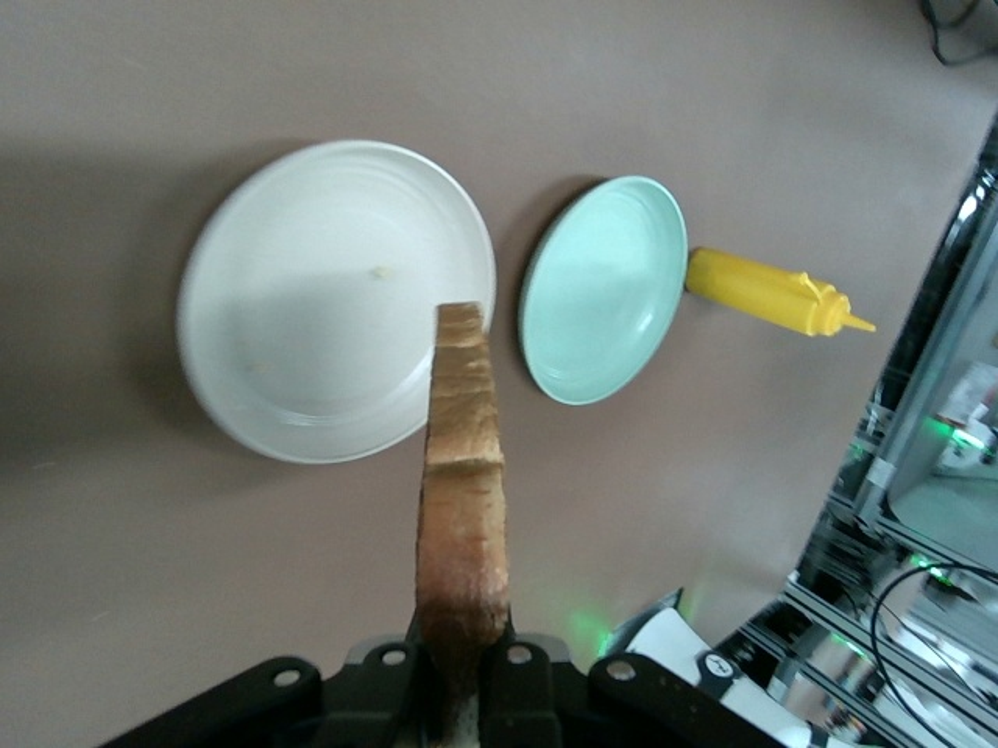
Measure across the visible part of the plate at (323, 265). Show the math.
Actual size ≈ 20.1 cm
Opposite edges: (240, 442), (421, 156)
Size in pixels = √((421 − 240)² + (442 − 156)²) = 338 px
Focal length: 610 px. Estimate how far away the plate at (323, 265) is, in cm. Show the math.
Distance from the camera = focal length × actual size / size in pixels = 610 × 20.1 / 338 = 36.3 cm
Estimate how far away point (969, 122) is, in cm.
103.0
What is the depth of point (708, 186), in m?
0.598
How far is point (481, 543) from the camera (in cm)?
11.6
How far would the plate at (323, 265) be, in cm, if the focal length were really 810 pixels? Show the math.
Distance from the camera = focal length × actual size / size in pixels = 810 × 20.1 / 338 = 48.2 cm
